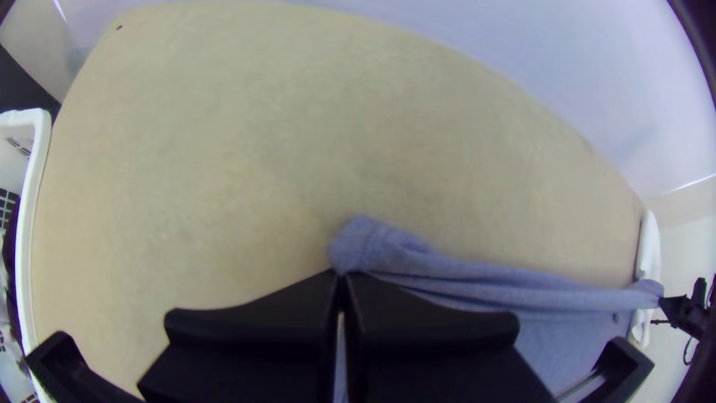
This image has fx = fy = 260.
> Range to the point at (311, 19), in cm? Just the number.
16.4
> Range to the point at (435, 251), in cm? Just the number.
14.5
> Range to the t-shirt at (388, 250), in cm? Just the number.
13.5
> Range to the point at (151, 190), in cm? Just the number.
12.3
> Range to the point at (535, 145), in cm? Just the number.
18.6
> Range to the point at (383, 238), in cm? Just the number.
13.8
